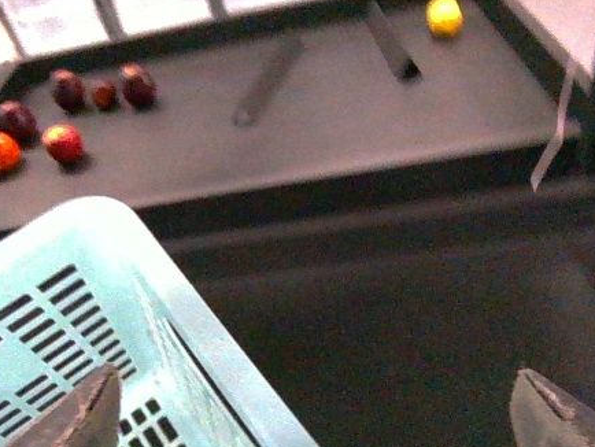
Point (61, 361) sits 37.0 centimetres from the camera.
The scene depth at point (571, 307) is 65.3 centimetres.
Seen from the camera, of point (40, 124) and point (162, 385) the further one is point (40, 124).
The distance from the camera to point (61, 254) exceeds that to point (19, 446) by 25.0 centimetres.
The real-world distance between point (571, 307) and point (61, 361) is approximately 56.6 centimetres.
Between point (61, 254) and point (19, 446), the distance is 27.1 centimetres.
